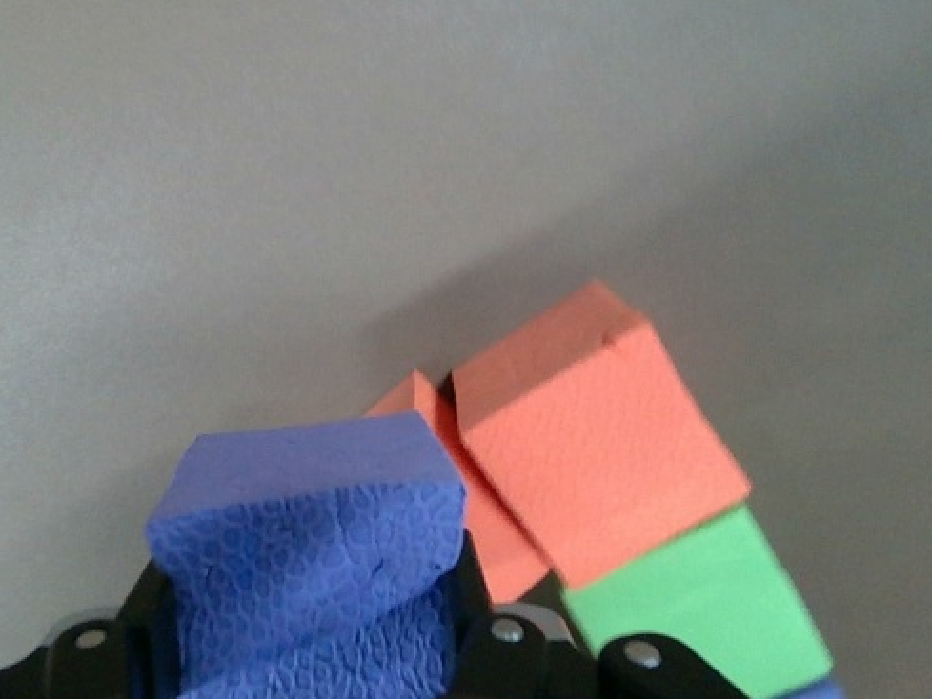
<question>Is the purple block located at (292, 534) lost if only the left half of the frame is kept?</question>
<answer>no</answer>
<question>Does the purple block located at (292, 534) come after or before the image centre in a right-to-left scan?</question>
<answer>after</answer>
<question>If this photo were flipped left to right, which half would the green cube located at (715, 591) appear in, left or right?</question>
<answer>left</answer>
